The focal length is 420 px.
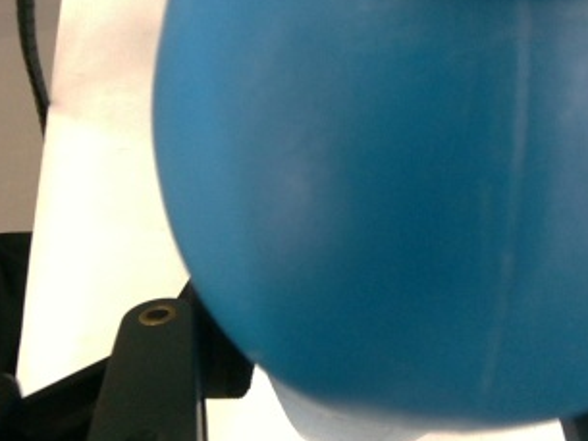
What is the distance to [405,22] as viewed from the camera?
42 millimetres

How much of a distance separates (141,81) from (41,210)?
0.448 feet

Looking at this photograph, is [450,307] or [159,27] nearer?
[450,307]

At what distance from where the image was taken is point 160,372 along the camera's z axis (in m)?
0.070

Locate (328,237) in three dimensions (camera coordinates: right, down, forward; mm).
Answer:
(4, 2, 51)

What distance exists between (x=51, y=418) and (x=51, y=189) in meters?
0.291

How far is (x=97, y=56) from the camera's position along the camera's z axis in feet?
1.266

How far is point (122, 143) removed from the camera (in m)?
0.340

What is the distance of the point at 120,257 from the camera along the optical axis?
294 mm

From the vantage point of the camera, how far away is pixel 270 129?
0.161 ft

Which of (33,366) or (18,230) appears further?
(18,230)

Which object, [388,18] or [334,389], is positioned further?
[334,389]

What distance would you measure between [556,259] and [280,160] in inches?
1.34

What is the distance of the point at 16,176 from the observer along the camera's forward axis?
101.9 centimetres

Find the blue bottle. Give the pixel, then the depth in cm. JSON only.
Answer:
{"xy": [436, 199], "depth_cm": 4.6}

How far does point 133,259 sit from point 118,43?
0.725ft

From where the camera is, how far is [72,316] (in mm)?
275

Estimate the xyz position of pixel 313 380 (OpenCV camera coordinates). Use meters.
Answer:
(0.003, 0.024, 0.062)
